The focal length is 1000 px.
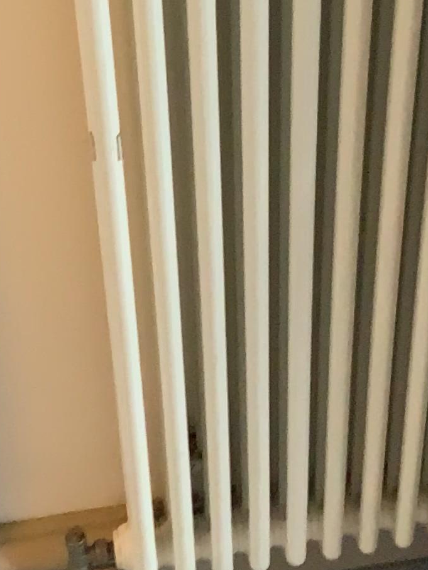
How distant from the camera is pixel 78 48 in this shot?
0.91 metres

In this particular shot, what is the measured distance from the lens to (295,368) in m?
1.10

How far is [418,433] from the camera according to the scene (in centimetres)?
119

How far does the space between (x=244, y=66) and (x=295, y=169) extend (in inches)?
5.4

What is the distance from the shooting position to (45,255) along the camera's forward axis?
1.10m

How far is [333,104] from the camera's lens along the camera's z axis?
3.12ft

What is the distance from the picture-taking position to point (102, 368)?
3.95 ft

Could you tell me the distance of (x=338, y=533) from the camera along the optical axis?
1242 millimetres

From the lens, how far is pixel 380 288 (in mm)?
1076

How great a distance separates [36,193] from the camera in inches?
41.4

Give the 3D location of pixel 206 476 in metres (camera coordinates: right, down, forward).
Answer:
(-0.01, 0.22, 1.15)

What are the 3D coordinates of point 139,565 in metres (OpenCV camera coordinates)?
(-0.09, 0.34, 1.25)

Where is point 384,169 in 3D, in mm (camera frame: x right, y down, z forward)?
(165, -111, 964)
